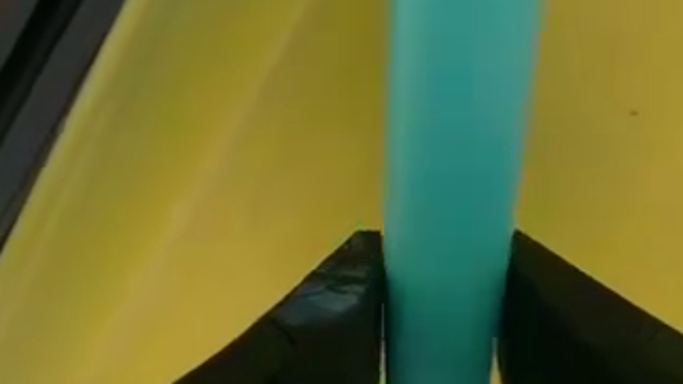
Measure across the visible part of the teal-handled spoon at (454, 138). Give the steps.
True size ≈ 1.6 cm
Endpoints: (387, 131), (522, 146)
Size in pixels = √((522 − 387)² + (146 − 131)²) = 136 px
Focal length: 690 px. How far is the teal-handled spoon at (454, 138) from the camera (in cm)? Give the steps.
Depth = focal length × true size / size in pixels = 690 × 1.6 / 136 = 8.1 cm
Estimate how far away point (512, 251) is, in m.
0.10
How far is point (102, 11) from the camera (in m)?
0.12
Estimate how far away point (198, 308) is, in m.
0.14
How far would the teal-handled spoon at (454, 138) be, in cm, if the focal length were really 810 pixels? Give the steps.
Depth = focal length × true size / size in pixels = 810 × 1.6 / 136 = 9.5 cm
